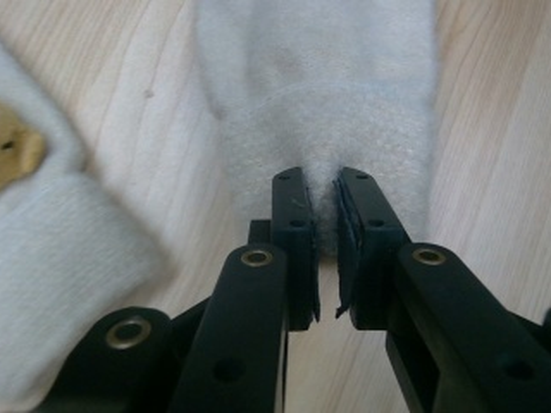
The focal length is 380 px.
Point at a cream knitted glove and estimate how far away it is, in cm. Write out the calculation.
Position in the image: (317, 67)
Opposite edges: (221, 125), (431, 125)
Apparent size = 431 - 221 = 210 px
Real size ≈ 8.0 cm
Depth = focal length × real size / apparent size = 380 × 8.0 / 210 = 14.5 cm
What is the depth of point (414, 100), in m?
0.137
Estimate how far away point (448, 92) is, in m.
0.168
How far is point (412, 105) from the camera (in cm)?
13.6
